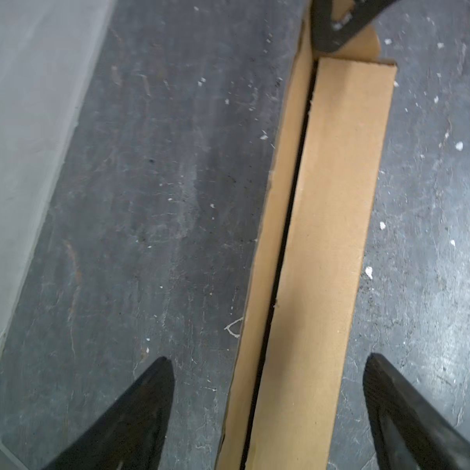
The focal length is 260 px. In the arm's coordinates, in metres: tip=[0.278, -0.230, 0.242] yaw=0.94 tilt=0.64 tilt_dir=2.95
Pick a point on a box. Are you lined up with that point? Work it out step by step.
Box: at (280, 413)
Where the gripper would land if it went straight down: (297, 329)
Error right in the image ~ -0.011 m
Error up in the image ~ -0.045 m
Image right, in the arm's axes = (cos(yaw), sin(yaw)) = (cos(0.94), sin(0.94)) = (0.590, 0.808)
Image up, in the arm's axes = (-sin(yaw), cos(yaw)) = (-0.808, 0.590)
Move = error right * image right + error up * image up = -0.011 * (0.590, 0.808) + (-0.045) * (-0.808, 0.590) = (0.030, -0.035) m
New position = tip + move = (0.278, -0.230) + (0.030, -0.035) = (0.308, -0.265) m
Length of the move = sqrt(0.030**2 + (-0.035)**2) = 0.046 m
Lined up (within 0.02 m)? 0.046 >= 0.02, so no
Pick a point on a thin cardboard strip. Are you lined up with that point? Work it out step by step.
Thin cardboard strip: at (319, 278)
Where the gripper would land if it went straight down: (297, 329)
Error right in the image ~ 0.013 m
Error up in the image ~ 0.027 m
Image right, in the arm's axes = (cos(yaw), sin(yaw)) = (cos(0.94), sin(0.94)) = (0.590, 0.808)
Image up, in the arm's axes = (-sin(yaw), cos(yaw)) = (-0.808, 0.590)
Move = error right * image right + error up * image up = 0.013 * (0.590, 0.808) + 0.027 * (-0.808, 0.590) = (-0.014, 0.026) m
New position = tip + move = (0.278, -0.230) + (-0.014, 0.026) = (0.264, -0.204) m
Length of the move = sqrt((-0.014)**2 + 0.026**2) = 0.030 m
Lined up (within 0.02 m)? 0.030 >= 0.02, so no
